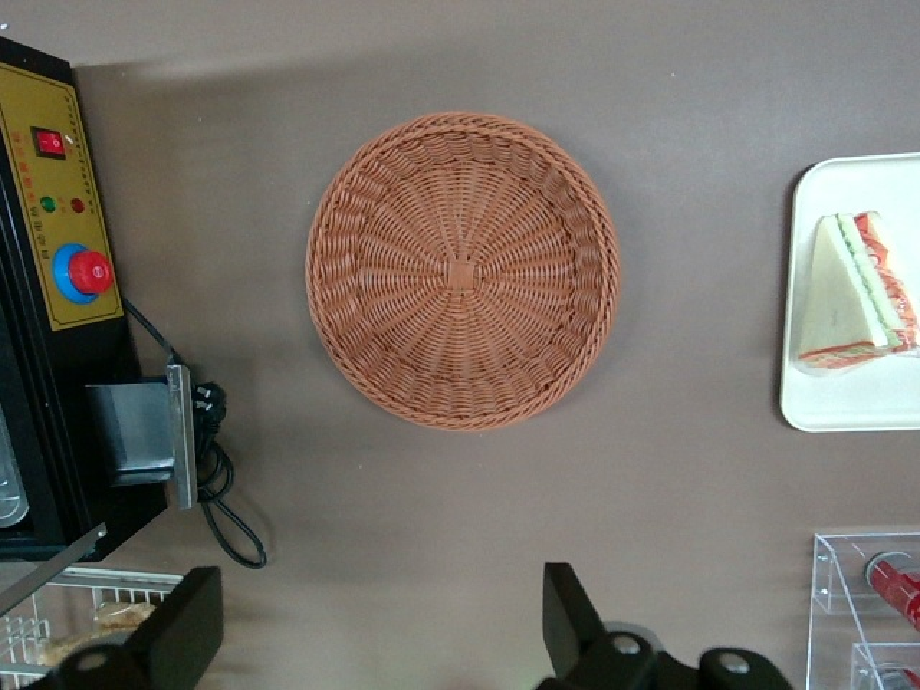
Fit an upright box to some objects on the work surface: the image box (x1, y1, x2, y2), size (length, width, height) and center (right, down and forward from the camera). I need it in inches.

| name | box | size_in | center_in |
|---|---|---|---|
| round wicker basket | [306, 112, 620, 430] | [11.3, 11.3, 2.2] | [0.0, -2.6, 21.5] |

